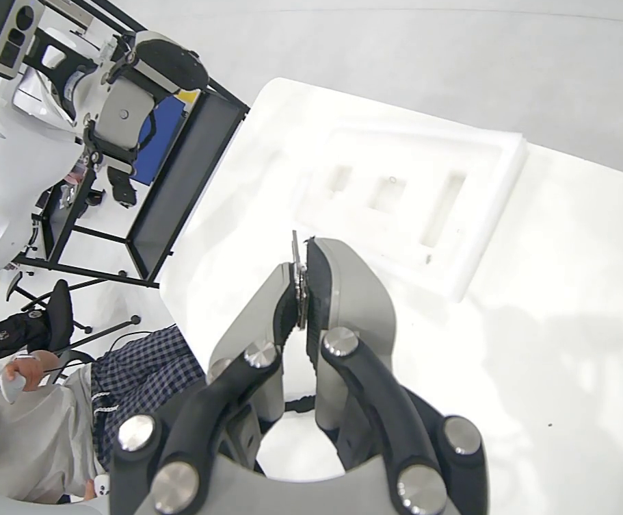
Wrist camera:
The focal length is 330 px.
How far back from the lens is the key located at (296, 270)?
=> It's 5in away.
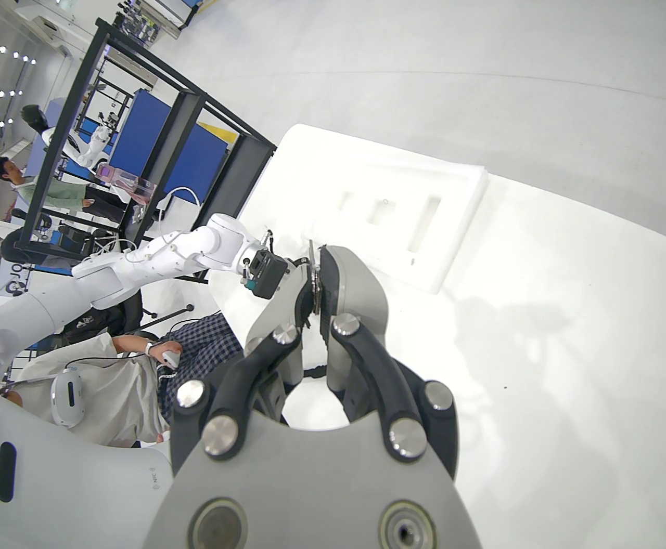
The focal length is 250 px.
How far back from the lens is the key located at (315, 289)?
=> It's 4in away.
